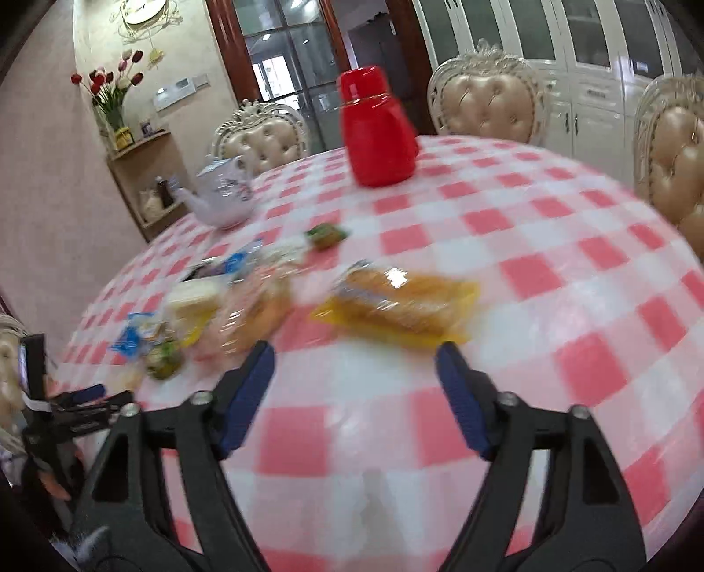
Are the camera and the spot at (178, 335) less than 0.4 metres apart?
Yes.
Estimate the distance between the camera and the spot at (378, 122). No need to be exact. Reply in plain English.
Roughly 0.42 metres.
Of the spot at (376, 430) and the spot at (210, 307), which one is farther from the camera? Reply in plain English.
The spot at (210, 307), by depth.
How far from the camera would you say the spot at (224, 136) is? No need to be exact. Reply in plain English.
1.17 metres from the camera.
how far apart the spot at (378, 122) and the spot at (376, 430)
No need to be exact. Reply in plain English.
roughly 0.45 metres
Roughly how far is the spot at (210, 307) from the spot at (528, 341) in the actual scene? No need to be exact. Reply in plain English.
Looks like 0.27 metres.
